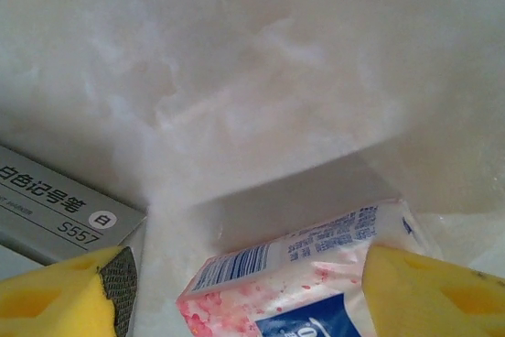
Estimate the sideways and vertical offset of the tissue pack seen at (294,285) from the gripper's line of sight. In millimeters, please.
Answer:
12 millimeters right, then 8 millimeters down
